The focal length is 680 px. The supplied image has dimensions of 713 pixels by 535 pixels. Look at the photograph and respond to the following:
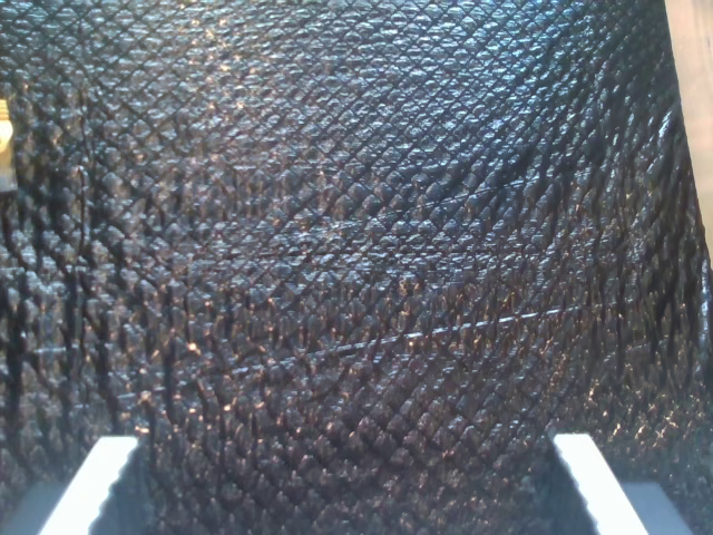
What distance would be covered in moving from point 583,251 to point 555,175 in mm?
41

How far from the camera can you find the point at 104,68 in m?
0.30

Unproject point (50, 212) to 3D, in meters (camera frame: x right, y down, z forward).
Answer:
(-0.126, -0.025, 0.281)

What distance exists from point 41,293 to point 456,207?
18.0 centimetres

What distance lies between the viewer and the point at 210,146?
0.992 ft

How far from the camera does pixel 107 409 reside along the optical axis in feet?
0.84

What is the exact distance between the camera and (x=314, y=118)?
31.7 centimetres

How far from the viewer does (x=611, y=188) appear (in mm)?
341

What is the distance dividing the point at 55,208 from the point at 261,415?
12.0cm

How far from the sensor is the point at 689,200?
1.169 feet

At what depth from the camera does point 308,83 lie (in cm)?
32.2

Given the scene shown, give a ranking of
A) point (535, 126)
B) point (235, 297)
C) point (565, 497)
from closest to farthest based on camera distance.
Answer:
point (565, 497), point (235, 297), point (535, 126)

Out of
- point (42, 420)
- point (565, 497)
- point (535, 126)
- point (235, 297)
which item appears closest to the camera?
point (565, 497)

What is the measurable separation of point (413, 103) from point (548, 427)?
16.3 cm

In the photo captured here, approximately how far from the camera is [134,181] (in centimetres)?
29.1

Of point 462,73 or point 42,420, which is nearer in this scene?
point 42,420

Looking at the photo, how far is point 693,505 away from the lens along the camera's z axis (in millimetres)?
295

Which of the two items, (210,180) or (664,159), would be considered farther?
(664,159)

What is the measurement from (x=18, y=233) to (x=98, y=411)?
0.08 m

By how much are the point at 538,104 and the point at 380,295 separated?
0.456 ft

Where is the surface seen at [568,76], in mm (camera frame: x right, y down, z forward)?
(111, -104, 361)

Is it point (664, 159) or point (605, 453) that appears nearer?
point (605, 453)

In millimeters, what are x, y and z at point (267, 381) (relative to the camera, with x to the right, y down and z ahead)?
(-36, 43, 271)
